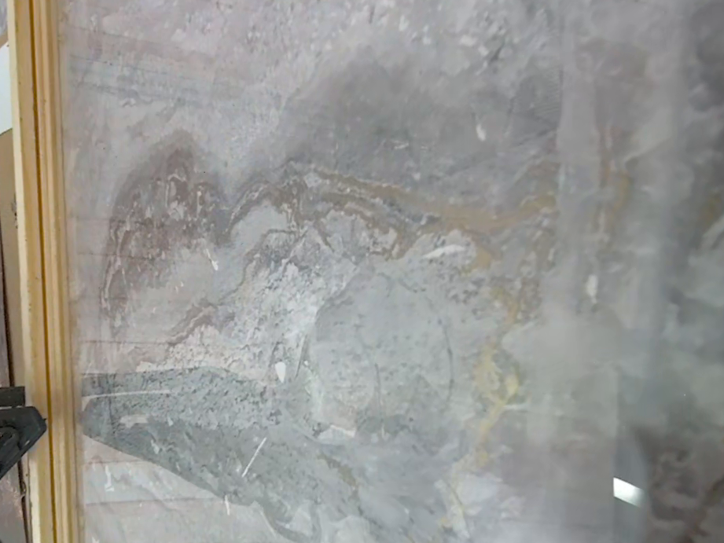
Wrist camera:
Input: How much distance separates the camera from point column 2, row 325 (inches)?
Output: 14.0 in
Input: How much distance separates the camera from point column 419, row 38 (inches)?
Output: 4.9 in
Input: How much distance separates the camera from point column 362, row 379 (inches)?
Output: 5.4 in
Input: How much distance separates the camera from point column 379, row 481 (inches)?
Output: 5.3 in
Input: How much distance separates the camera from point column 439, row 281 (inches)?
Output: 4.8 in
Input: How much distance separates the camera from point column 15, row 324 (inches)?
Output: 13.4 in
